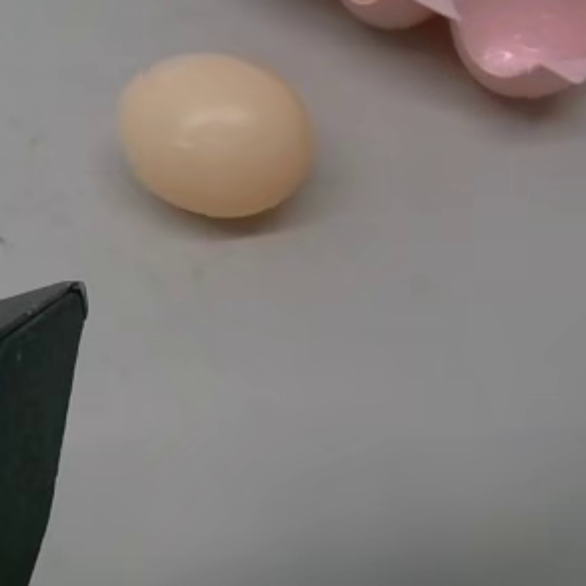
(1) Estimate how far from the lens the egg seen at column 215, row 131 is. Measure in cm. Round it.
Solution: around 18 centimeters
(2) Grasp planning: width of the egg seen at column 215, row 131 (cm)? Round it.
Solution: around 5 centimeters
